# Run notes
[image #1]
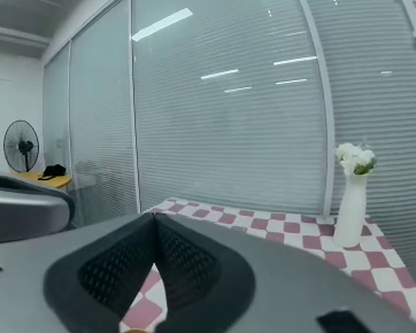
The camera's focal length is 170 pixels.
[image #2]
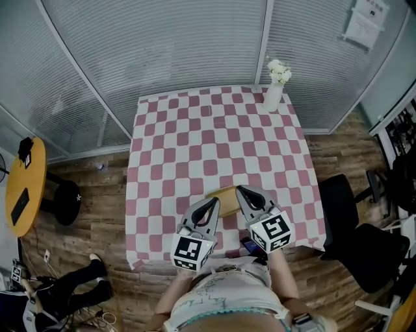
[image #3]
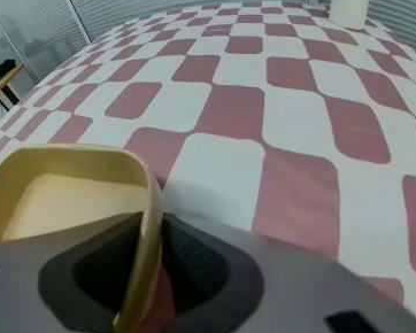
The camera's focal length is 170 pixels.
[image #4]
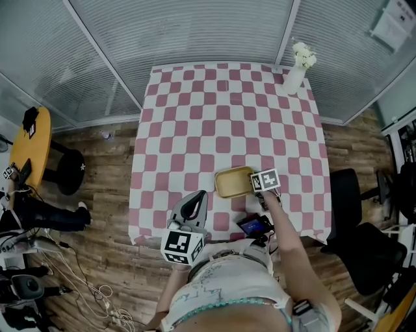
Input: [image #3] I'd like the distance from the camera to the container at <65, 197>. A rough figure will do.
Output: 13 cm
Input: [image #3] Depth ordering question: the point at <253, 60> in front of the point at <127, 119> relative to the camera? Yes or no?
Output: no
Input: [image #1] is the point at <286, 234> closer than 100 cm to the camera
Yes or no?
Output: yes
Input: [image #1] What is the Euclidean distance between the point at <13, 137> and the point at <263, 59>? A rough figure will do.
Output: 304 cm
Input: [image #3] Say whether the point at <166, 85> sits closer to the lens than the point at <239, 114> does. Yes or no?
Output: no
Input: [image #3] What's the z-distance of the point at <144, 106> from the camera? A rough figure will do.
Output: 20 cm
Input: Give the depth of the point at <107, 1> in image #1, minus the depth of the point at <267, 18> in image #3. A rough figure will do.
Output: 60 cm
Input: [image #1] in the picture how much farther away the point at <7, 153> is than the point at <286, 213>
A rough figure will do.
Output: 58 cm
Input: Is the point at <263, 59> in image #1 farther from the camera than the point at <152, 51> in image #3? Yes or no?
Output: yes
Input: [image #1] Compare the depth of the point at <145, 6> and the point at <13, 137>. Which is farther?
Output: the point at <13, 137>
